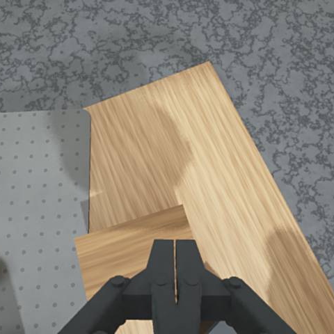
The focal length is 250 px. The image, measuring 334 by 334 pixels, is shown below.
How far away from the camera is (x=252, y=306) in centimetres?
7.7

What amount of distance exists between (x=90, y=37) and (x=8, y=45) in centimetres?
41.7

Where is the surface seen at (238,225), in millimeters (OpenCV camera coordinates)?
(56, 46, 193)

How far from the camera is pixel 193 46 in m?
1.281

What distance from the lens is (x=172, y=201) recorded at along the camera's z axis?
0.648 feet

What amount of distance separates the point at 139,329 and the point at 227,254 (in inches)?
3.24

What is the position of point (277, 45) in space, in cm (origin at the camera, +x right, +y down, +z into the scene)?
(57.6, -62.9, 128.1)

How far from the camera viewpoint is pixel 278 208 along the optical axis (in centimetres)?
19.6

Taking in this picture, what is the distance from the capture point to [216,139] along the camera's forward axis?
210mm

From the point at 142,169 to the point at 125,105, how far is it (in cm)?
6.0

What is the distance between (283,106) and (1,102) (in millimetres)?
1364

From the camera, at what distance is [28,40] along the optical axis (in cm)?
129.3

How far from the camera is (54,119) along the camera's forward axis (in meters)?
0.212

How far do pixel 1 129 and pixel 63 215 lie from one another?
0.302ft

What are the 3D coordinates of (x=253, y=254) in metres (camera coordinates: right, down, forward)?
(0.066, 0.066, 0.188)

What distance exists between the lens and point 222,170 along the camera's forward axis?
0.203 m

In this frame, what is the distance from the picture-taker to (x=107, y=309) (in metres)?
0.077
